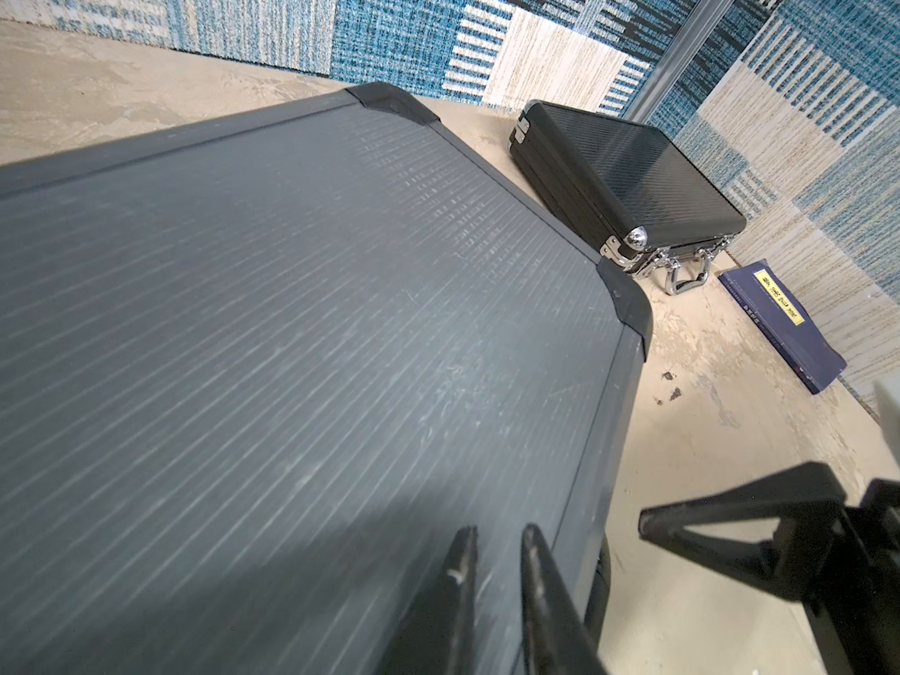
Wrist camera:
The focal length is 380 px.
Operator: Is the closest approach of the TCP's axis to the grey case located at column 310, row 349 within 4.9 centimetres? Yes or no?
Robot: No.
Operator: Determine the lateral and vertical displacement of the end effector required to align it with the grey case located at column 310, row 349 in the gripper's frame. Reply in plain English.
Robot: It's 6.8 centimetres left and 2.0 centimetres up in the gripper's frame.
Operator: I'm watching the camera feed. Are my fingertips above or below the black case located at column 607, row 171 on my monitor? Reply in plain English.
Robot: In the photo, the fingertips are below the black case located at column 607, row 171.
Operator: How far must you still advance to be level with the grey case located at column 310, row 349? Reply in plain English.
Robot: Approximately 5.6 centimetres.
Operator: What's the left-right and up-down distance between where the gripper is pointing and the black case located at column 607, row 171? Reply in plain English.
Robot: Move 11.1 centimetres right and 4.5 centimetres up.
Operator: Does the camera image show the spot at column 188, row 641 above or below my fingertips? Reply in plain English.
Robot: The spot at column 188, row 641 appears below the fingertips in the camera image.
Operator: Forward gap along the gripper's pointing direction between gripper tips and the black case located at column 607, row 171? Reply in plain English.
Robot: Still 36.2 centimetres.
